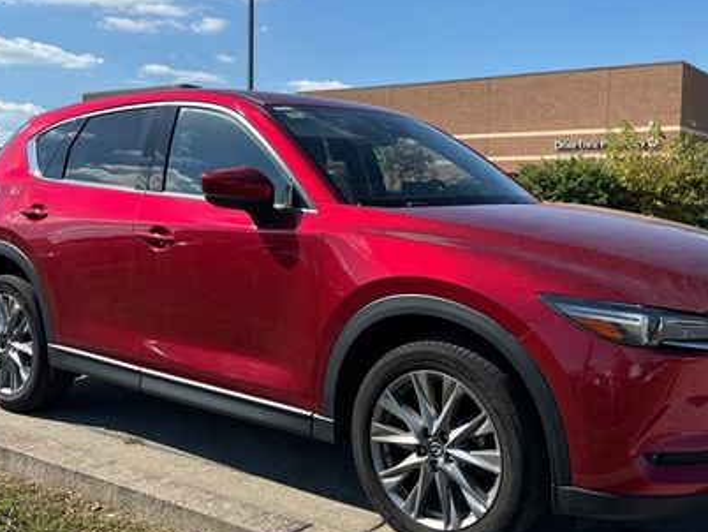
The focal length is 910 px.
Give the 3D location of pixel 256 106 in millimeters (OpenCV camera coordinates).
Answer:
(-435, -712, 4085)

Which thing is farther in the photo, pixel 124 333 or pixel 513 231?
pixel 124 333

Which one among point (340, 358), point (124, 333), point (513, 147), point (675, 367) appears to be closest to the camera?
point (675, 367)

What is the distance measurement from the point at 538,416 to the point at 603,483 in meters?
0.30

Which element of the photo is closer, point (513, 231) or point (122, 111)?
point (513, 231)

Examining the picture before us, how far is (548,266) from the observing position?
299 cm

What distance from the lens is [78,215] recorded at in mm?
4602

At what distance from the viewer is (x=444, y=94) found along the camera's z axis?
5318cm

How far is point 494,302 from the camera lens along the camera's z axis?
119 inches

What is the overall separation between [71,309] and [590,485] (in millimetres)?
2844

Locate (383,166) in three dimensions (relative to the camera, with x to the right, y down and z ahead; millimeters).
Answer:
(131, -445, 4058)

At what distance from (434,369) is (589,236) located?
0.73 m

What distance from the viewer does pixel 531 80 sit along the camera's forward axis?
1936 inches

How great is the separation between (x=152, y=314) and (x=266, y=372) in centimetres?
77

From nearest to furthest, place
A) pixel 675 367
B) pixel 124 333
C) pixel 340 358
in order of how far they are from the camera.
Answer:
1. pixel 675 367
2. pixel 340 358
3. pixel 124 333

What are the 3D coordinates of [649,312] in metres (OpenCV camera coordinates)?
(0.93, 0.15, 2.82)

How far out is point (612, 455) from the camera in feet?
9.31

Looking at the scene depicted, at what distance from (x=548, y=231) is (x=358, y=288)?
0.73 meters

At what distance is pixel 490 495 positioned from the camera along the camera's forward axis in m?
3.11

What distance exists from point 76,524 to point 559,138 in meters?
46.5

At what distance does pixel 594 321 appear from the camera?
112 inches

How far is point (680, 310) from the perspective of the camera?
9.31 feet
